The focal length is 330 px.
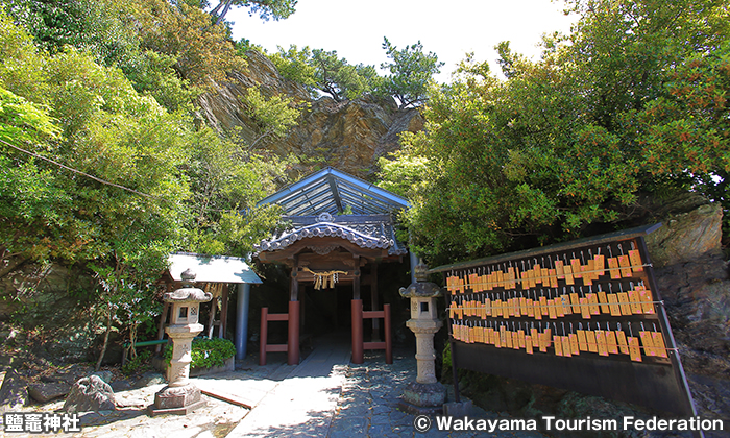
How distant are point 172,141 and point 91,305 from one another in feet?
15.7

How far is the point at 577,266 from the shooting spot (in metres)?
4.15

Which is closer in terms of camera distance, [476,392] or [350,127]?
[476,392]

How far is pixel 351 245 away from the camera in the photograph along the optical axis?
980 cm

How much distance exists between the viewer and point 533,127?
5473 mm

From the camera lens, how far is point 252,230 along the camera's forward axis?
1162 cm

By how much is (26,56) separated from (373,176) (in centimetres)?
1979

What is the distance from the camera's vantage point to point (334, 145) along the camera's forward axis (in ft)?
89.9

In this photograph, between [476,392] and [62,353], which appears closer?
[476,392]

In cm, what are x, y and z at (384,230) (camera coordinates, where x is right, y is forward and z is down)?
(71, 1210, 44)

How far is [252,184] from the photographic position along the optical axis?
1303cm

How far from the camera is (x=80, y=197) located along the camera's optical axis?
23.8ft

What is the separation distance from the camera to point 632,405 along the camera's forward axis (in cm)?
435

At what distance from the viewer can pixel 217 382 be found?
8.12m

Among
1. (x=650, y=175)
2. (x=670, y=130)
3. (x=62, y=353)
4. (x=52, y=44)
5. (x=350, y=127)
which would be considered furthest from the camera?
(x=350, y=127)

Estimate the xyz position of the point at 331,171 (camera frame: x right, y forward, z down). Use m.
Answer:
(-1.27, 12.30, -1.78)

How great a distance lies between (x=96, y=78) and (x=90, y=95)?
38.9 inches

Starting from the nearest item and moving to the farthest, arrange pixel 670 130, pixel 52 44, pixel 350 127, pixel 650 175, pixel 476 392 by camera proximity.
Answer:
pixel 670 130 → pixel 650 175 → pixel 476 392 → pixel 52 44 → pixel 350 127

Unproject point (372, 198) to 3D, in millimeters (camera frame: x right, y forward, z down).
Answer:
(315, 13180, -819)

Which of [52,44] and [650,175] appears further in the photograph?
[52,44]

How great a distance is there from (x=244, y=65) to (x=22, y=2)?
11.2 m

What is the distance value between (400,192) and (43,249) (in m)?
11.9

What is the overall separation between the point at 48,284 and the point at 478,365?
1016 cm
